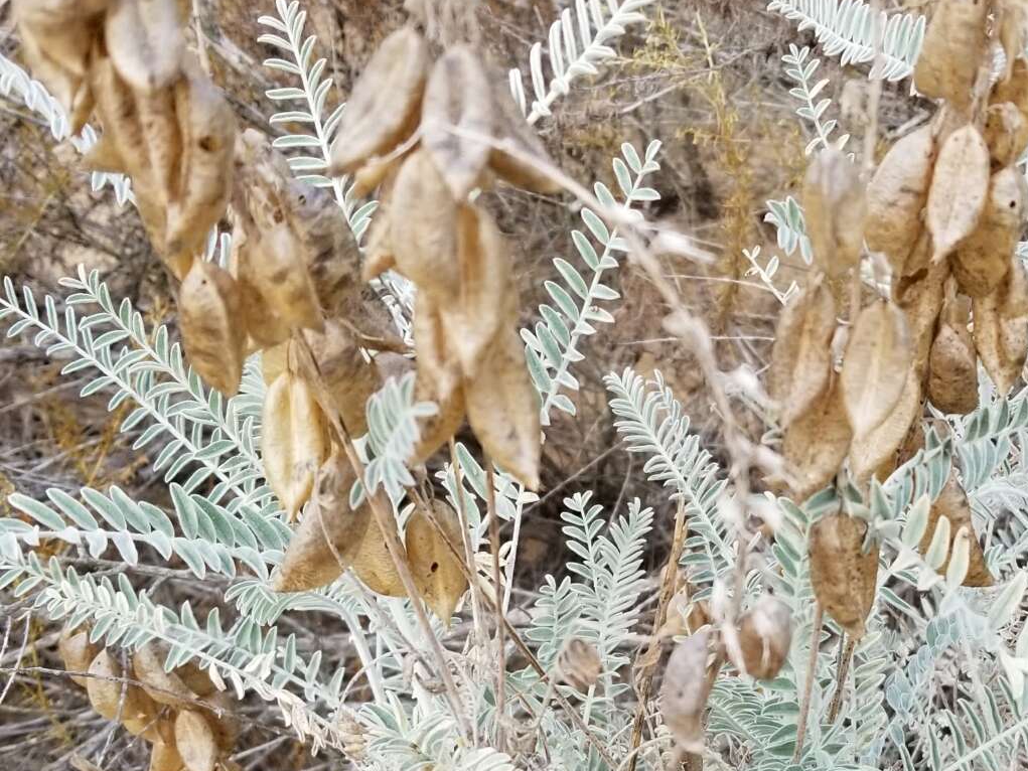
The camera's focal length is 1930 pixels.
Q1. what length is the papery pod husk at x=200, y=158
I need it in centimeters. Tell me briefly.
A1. End to end, the papery pod husk at x=200, y=158 spans about 3.0 cm.

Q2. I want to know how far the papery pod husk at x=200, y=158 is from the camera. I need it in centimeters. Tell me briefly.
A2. Looking through the camera, the papery pod husk at x=200, y=158 is about 34.2 cm away.

